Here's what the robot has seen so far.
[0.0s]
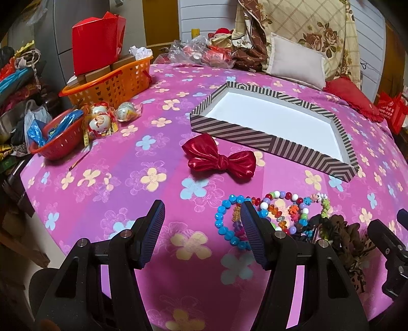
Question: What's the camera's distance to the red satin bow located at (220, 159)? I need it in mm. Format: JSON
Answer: {"value_mm": 210}

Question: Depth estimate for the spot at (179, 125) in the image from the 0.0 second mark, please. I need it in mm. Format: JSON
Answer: {"value_mm": 307}

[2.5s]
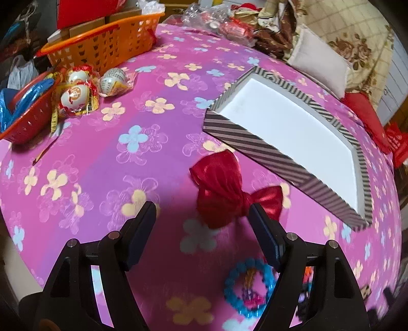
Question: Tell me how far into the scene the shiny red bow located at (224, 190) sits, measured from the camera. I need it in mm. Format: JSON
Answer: {"value_mm": 138}

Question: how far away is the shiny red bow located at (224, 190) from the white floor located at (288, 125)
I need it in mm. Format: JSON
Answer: {"value_mm": 194}

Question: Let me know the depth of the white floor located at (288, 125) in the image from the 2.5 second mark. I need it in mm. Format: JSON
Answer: {"value_mm": 242}

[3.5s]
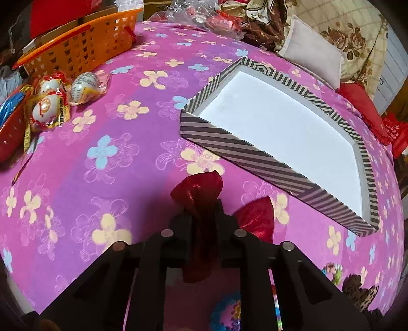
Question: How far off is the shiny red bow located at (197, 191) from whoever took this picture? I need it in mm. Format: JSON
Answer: {"value_mm": 110}

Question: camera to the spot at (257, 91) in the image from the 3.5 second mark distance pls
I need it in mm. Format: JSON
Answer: {"value_mm": 240}

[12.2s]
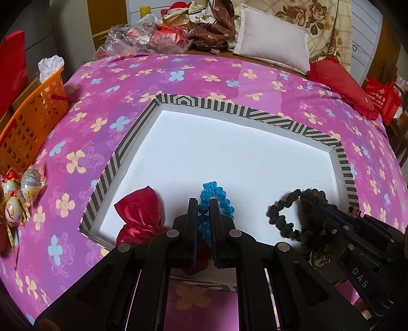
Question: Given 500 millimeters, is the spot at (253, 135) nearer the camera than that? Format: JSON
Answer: {"value": true}

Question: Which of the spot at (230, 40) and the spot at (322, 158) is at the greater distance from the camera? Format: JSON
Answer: {"value": "spot at (230, 40)"}

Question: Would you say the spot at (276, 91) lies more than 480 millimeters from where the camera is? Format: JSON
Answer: {"value": false}

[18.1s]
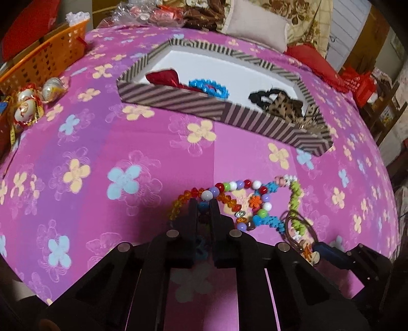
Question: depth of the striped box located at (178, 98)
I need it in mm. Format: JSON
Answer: {"value_mm": 174}

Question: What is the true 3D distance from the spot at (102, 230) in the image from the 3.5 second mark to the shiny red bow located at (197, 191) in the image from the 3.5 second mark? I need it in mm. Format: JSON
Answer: {"value_mm": 91}

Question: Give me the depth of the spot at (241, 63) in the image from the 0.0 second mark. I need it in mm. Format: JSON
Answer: {"value_mm": 762}

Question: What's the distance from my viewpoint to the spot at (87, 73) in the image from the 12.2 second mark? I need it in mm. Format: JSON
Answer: {"value_mm": 360}

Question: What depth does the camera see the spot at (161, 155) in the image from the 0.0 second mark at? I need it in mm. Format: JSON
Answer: {"value_mm": 250}

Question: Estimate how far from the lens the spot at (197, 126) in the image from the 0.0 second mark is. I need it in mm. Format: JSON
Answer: {"value_mm": 275}

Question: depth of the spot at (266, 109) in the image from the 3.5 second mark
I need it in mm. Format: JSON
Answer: {"value_mm": 218}

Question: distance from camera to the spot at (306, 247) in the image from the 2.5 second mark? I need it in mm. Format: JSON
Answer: {"value_mm": 60}

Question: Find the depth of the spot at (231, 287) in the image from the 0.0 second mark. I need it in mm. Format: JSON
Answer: {"value_mm": 121}

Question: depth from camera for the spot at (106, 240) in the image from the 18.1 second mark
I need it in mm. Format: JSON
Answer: {"value_mm": 110}

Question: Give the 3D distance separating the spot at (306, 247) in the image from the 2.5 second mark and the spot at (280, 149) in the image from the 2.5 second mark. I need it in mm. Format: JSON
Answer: {"value_mm": 173}

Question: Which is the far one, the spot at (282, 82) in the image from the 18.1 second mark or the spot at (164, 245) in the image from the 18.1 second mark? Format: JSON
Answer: {"value": "spot at (282, 82) in the image from the 18.1 second mark"}

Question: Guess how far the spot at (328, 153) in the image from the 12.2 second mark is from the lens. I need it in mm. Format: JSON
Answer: {"value_mm": 222}

